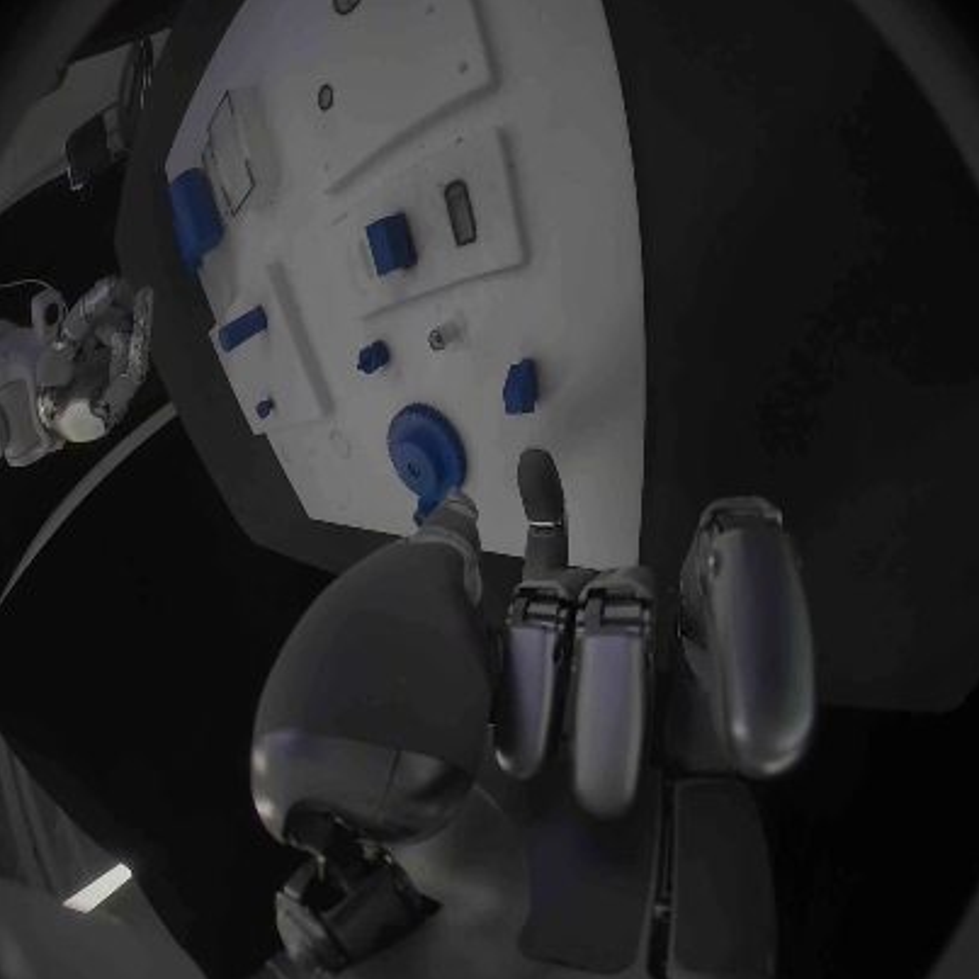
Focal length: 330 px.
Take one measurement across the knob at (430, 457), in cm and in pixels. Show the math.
Real size ≈ 4.9 cm
Endpoints: (397, 471), (463, 444)
Apparent size = √((463 - 397)² + (471 - 444)²) = 71 px
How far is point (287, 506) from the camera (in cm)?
41.1
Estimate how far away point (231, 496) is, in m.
0.53
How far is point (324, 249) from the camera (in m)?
0.16
